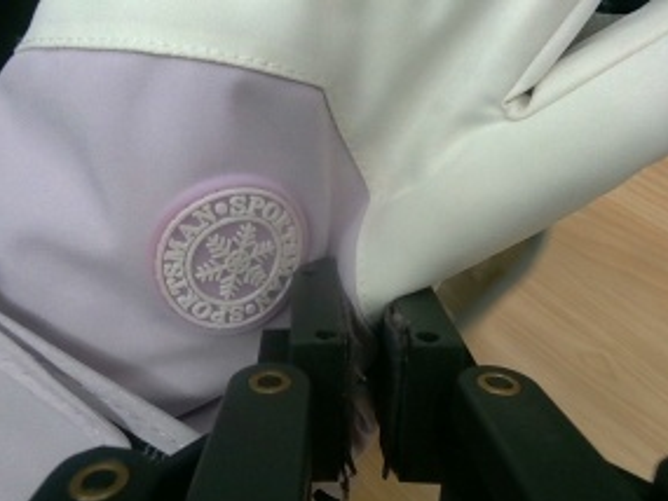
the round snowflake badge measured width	2.6 centimeters
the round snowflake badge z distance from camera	8.9 centimeters
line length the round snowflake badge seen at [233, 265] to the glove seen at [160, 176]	2.0 centimeters
